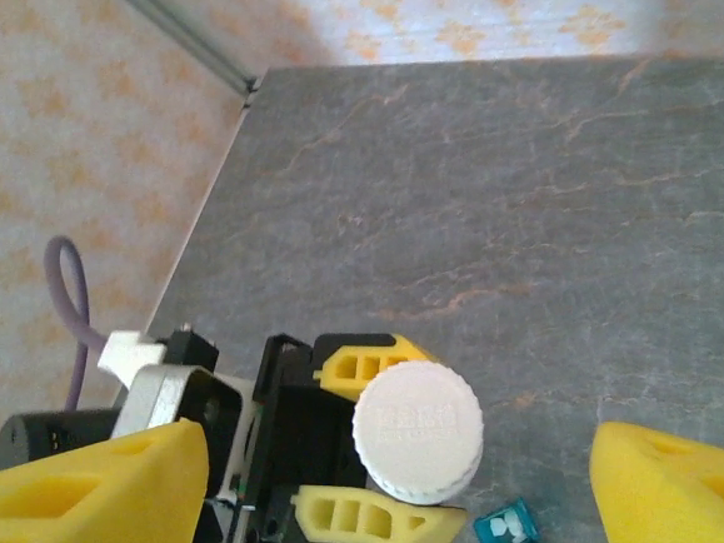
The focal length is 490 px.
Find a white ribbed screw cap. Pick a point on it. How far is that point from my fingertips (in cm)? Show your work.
Where the fingertips would meet: pixel (399, 445), depth ≈ 9.3 cm
White ribbed screw cap: pixel (419, 424), depth ≈ 15.1 cm
Forward = object depth − fingertip depth = 15.1 − 9.3 = 5.8 cm
Right of the fingertips ≈ 0.6 cm
Down from the fingertips ≈ 1.5 cm
Straight-line distance = √(forward² + right² + down²) = √(5.8² + 0.6² + 1.5²) = 6.0 cm
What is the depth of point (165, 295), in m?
0.707
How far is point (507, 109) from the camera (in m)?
0.524
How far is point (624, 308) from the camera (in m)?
0.401
